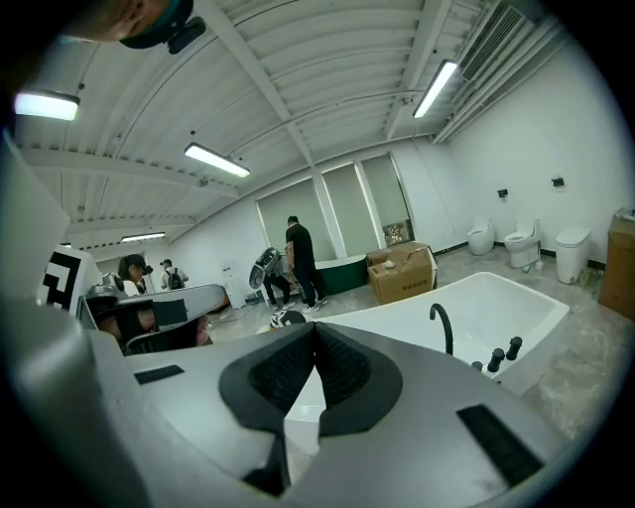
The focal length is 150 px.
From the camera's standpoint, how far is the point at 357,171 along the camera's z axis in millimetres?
3002

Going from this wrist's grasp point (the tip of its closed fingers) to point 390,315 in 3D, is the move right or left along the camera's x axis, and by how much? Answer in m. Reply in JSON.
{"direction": "right", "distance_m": 0.479}

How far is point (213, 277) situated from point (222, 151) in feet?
11.831

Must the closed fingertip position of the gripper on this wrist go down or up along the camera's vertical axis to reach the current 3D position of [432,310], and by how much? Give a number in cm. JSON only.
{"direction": "down", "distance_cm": 17.2}

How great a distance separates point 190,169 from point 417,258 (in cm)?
356.0

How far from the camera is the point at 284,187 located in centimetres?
336.0

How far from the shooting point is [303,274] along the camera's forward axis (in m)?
2.329

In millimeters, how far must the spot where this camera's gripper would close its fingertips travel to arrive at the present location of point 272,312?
3115

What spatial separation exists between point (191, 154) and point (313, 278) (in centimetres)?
242.6

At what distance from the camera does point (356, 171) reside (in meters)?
3.033

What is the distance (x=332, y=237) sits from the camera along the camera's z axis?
3315mm

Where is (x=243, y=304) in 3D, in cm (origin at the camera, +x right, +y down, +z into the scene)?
(-200.7, 140.7, 368.1)

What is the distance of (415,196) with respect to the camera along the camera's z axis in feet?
9.164

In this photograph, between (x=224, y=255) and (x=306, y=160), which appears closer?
(x=306, y=160)

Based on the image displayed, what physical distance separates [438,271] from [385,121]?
291.1 centimetres

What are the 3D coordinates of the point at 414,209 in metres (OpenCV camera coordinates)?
(2.067, -0.907, 2.841)

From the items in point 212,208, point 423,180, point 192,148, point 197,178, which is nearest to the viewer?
point 192,148

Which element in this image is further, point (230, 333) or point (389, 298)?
point (230, 333)

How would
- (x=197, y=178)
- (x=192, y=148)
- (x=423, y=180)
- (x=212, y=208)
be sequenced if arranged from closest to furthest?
(x=192, y=148) < (x=197, y=178) < (x=423, y=180) < (x=212, y=208)

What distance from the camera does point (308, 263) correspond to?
235.7 cm

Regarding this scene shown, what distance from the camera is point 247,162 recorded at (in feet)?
7.653

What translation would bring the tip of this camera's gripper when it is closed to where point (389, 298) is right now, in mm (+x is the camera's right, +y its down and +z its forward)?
(928, 544, 1678)

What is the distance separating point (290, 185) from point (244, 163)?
1.228 m

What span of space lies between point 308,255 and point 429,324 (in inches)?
72.93

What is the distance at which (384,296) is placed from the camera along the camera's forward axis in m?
1.792

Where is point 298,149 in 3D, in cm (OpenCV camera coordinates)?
(-37.5, -193.6, 249.0)

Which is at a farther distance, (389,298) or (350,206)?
(350,206)
